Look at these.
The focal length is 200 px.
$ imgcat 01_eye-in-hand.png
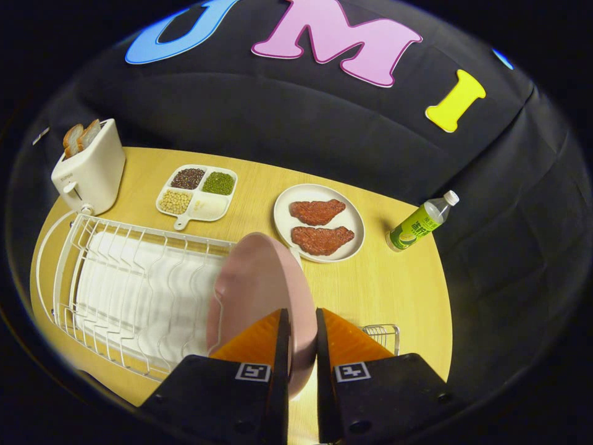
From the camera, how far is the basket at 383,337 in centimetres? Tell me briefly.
30.0 centimeters from the camera.
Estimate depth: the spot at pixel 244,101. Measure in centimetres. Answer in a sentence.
It's roughly 40.5 centimeters from the lens.
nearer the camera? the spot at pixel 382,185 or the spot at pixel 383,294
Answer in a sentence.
The spot at pixel 383,294 is nearer.
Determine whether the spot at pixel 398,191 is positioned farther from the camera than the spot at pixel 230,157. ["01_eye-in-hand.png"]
yes
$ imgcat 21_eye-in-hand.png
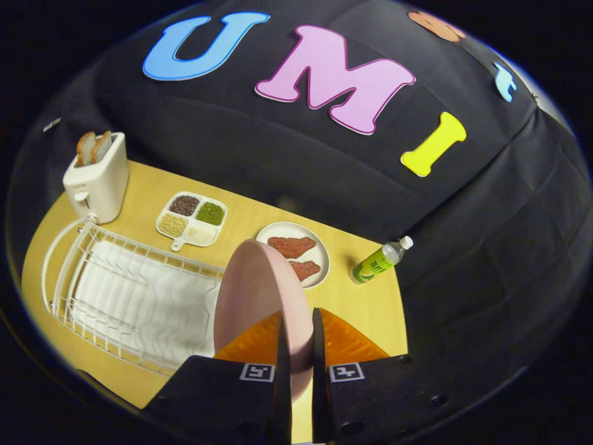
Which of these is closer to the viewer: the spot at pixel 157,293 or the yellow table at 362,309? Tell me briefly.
Looks like the spot at pixel 157,293.
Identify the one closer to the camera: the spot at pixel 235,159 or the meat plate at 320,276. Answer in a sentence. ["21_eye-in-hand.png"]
The meat plate at 320,276 is nearer the lens.
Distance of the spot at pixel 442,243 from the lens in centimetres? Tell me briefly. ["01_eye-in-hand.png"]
About 77.0 centimeters.
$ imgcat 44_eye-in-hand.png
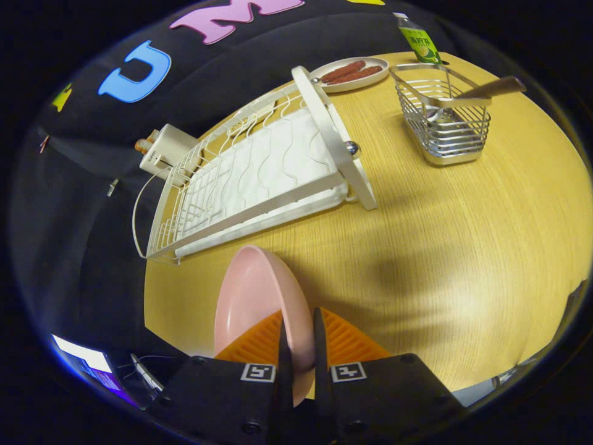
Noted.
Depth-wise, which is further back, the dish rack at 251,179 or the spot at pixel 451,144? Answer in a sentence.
The dish rack at 251,179 sits farther back.
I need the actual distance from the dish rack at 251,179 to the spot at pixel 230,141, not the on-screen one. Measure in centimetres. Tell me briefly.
Approximately 22.2 centimeters.
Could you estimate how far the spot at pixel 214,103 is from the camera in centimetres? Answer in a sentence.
The depth is 56.2 centimeters.
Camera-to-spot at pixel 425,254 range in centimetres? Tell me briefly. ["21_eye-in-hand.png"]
Somewhere near 82.7 centimeters.
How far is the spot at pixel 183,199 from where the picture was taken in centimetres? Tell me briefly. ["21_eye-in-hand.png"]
49.0 centimeters.
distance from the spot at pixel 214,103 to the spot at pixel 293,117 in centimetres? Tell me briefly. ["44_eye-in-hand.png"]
Around 44.8 centimeters, point to point.
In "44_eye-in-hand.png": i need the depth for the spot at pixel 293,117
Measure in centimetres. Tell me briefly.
Approximately 34.1 centimeters.
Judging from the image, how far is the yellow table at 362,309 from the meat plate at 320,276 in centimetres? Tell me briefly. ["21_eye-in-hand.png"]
roughly 16.3 centimeters
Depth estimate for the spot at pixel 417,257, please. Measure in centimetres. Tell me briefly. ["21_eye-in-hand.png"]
Maybe 86.3 centimeters.
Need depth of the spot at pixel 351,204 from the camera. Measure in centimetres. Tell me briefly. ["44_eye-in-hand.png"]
Estimated at 21.6 centimeters.
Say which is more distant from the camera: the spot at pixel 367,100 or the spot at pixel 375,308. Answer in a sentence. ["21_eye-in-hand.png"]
The spot at pixel 375,308 is the more distant one.
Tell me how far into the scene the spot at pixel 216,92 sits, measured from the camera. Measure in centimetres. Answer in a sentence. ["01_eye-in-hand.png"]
The camera is 36.7 centimeters from the spot at pixel 216,92.
